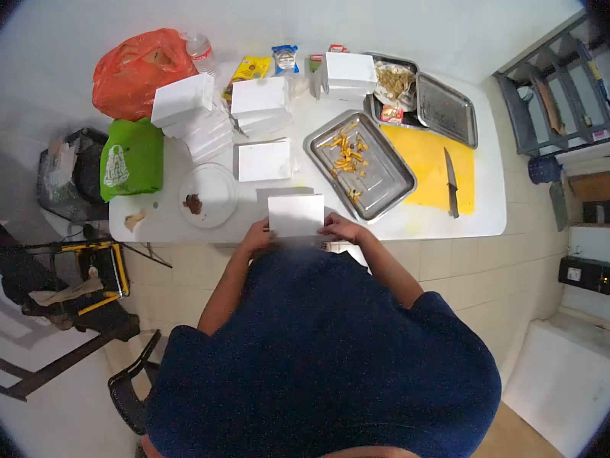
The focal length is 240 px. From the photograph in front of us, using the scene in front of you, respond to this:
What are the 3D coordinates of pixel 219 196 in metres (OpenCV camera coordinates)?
(-0.291, -0.113, 0.762)

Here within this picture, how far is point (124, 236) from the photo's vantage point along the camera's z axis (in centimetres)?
73.7

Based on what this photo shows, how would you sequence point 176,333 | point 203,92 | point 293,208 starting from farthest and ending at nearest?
point 293,208 → point 203,92 → point 176,333

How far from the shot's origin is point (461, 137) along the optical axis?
79.5cm

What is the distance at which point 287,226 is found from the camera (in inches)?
27.08

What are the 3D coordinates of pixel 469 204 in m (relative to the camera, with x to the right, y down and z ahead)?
(0.663, -0.096, 0.770)

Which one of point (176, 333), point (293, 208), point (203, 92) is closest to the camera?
point (176, 333)

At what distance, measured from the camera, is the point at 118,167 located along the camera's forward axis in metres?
0.625

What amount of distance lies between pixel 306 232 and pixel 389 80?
0.693 metres

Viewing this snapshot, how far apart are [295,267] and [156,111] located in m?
0.562

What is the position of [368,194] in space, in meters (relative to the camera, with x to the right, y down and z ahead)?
(0.218, -0.117, 0.780)

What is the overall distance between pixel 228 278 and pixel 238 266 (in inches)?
1.53

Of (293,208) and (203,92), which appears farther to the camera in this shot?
(293,208)

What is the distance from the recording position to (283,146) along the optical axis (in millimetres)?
694

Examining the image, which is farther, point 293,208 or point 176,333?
point 293,208

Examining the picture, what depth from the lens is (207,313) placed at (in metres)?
0.456

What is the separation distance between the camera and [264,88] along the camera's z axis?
603mm

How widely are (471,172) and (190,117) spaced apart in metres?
1.053

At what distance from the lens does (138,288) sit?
1488mm

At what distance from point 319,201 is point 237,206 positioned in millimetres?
286

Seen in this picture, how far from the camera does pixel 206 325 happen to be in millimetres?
429

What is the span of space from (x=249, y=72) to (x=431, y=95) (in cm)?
73.6

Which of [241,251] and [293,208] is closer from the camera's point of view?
[241,251]
